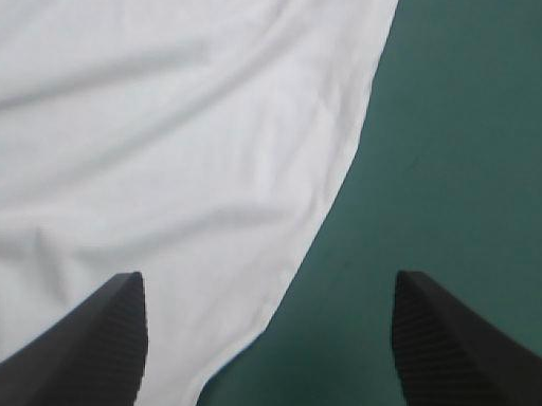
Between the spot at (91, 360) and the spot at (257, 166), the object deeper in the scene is the spot at (257, 166).
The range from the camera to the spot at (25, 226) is 360 mm.
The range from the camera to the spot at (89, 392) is 90 mm.
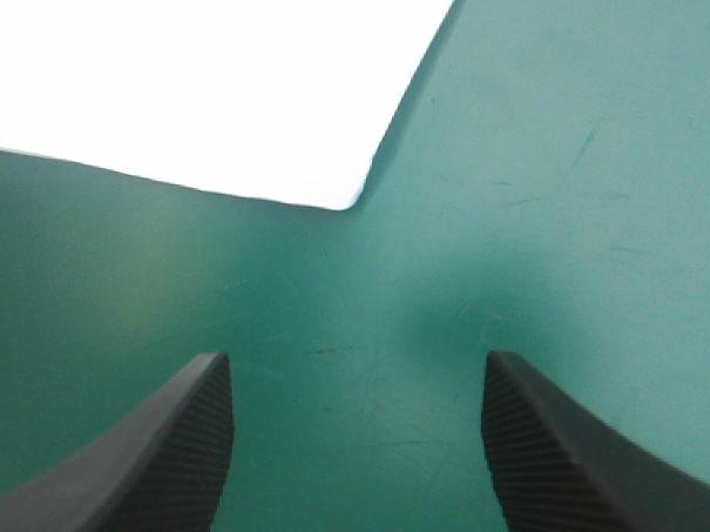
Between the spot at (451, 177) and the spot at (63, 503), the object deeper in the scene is the spot at (451, 177).
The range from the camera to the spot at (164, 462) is 86 mm.
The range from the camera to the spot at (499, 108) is 238 mm.
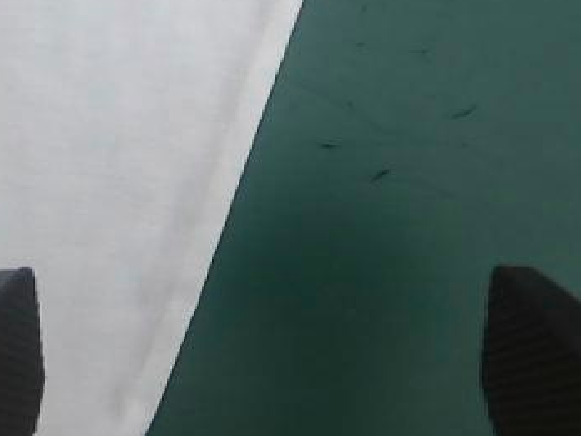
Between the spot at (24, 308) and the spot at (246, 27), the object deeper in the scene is the spot at (246, 27).
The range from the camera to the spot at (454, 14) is 263 mm.
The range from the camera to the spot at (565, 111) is 264 mm.
